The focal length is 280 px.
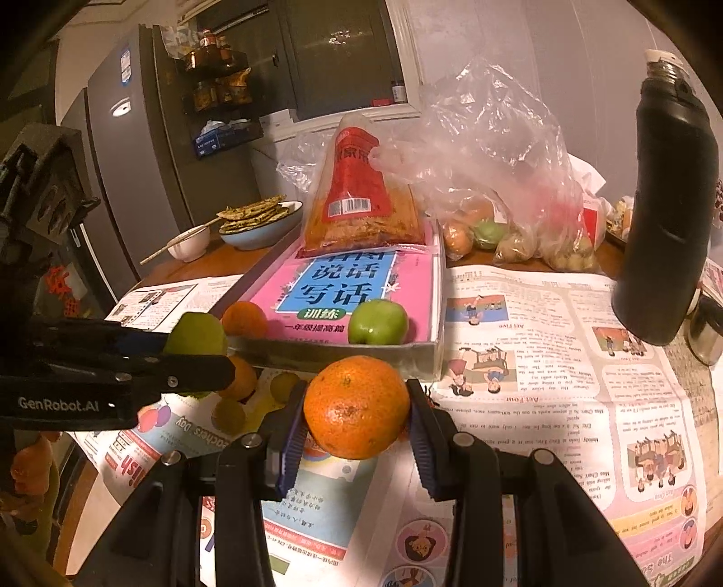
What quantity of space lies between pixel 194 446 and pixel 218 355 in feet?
0.353

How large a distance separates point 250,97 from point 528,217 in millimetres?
1324

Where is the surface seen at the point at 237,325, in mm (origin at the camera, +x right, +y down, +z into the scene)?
(-105, 8, 225)

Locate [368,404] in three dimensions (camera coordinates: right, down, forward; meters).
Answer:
(0.003, 0.030, 0.090)

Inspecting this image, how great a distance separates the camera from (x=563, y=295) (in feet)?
0.817

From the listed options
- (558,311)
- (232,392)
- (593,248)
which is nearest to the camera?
(232,392)

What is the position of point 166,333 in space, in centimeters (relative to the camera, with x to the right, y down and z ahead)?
(-12.3, 1.1, 14.7)

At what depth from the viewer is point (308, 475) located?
0.154m

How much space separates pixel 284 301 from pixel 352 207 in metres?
0.154

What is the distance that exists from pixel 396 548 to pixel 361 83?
1.568 meters

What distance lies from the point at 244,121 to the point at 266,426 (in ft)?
4.349

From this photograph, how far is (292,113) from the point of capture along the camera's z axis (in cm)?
113.2

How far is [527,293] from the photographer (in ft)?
0.854

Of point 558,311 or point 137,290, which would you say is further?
point 137,290

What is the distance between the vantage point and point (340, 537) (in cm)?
11.8

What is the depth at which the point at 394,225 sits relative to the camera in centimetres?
35.0

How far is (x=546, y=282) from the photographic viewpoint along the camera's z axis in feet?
0.894

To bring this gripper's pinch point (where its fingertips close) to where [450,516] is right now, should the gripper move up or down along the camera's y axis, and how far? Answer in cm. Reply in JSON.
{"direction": "down", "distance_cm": 7.5}

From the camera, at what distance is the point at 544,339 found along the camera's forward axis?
205mm

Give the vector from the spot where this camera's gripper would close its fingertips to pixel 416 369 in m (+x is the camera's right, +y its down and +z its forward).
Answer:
(0.039, 0.001, 0.061)

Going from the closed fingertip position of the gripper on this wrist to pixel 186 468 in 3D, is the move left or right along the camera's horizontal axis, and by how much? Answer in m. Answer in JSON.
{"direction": "left", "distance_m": 0.053}

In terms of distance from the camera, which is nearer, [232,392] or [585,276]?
[232,392]

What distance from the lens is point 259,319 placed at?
9.27 inches

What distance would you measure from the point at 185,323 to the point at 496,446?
203 mm

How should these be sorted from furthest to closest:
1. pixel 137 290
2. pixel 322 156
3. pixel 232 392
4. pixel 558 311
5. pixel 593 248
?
pixel 137 290 → pixel 322 156 → pixel 593 248 → pixel 558 311 → pixel 232 392

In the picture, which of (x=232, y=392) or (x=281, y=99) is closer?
(x=232, y=392)

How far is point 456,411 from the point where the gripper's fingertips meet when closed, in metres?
0.083
